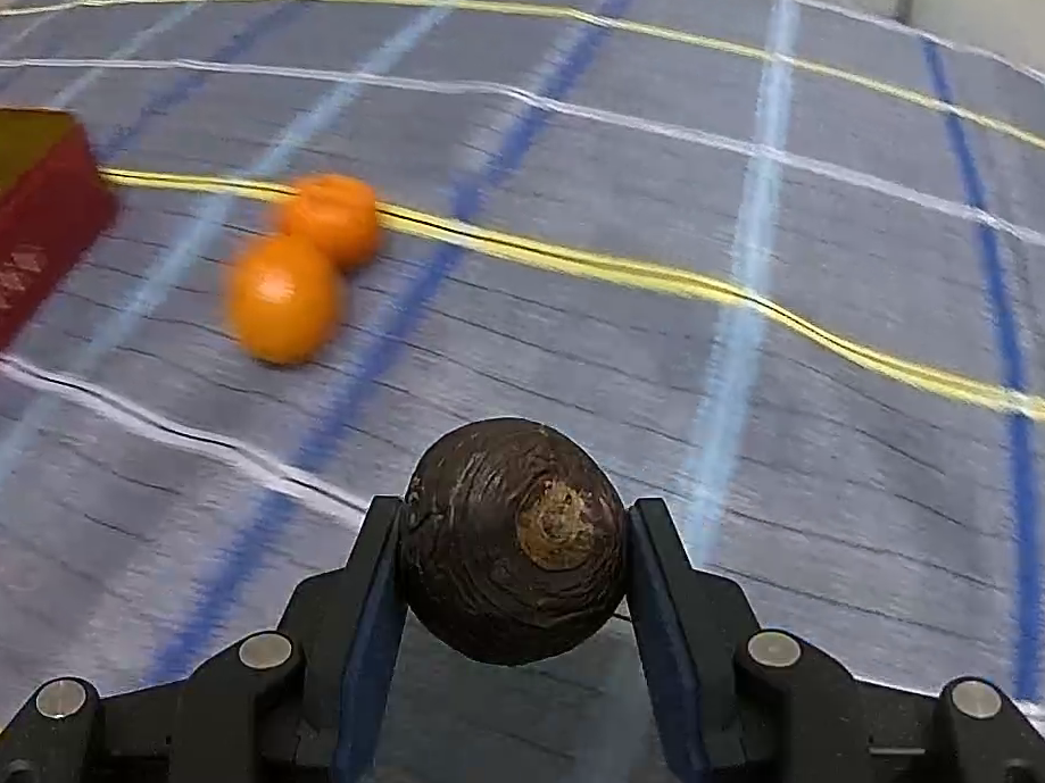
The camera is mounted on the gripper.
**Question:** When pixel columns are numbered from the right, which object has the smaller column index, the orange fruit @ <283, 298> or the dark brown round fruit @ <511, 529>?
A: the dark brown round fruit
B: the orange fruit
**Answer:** A

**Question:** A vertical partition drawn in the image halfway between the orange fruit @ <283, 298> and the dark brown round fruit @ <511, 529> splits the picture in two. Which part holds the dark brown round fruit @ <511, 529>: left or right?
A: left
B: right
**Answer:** B

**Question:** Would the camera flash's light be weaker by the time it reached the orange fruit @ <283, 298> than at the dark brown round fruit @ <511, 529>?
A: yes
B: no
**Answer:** A

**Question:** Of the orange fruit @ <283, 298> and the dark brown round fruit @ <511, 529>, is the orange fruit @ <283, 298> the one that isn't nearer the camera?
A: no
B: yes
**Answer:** B

